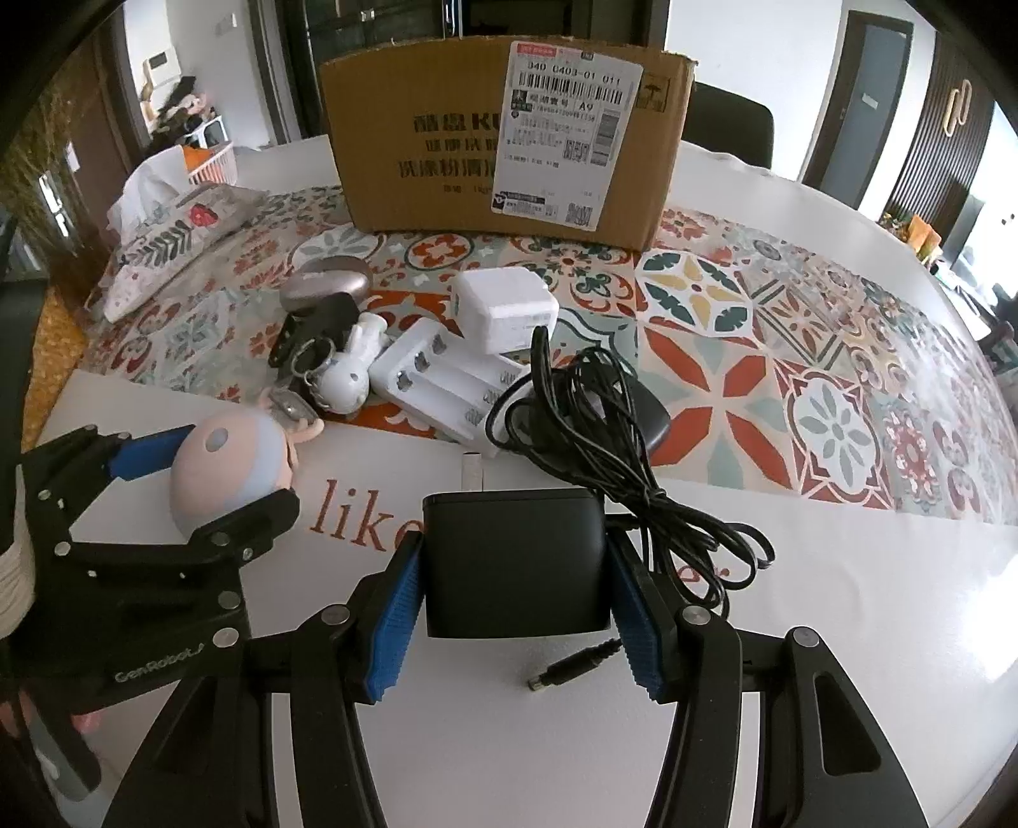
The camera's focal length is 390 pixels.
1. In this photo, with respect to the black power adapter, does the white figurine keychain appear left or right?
left
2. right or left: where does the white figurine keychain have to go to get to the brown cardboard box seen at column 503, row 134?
right
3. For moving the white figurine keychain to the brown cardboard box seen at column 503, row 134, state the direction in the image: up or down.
up
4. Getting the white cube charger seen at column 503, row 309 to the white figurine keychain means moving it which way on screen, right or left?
left
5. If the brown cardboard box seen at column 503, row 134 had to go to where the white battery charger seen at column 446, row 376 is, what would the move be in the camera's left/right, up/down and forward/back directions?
26 mm to the left; 155 mm down; 1 mm forward
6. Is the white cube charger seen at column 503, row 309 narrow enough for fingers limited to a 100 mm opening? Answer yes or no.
yes
